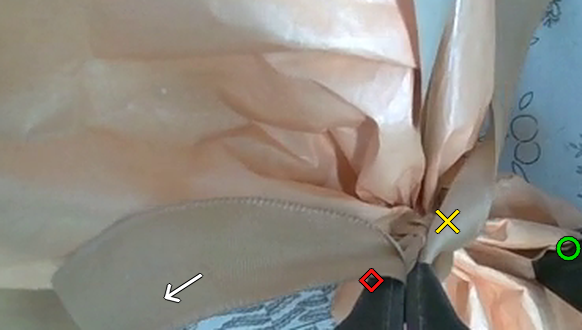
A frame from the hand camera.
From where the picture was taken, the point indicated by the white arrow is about 19.1 cm away.
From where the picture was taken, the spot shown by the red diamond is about 12.7 cm away.
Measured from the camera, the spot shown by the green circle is 18.3 cm away.
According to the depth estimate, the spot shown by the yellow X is 13.8 cm from the camera.
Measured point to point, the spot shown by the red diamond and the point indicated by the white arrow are 8.1 cm apart.
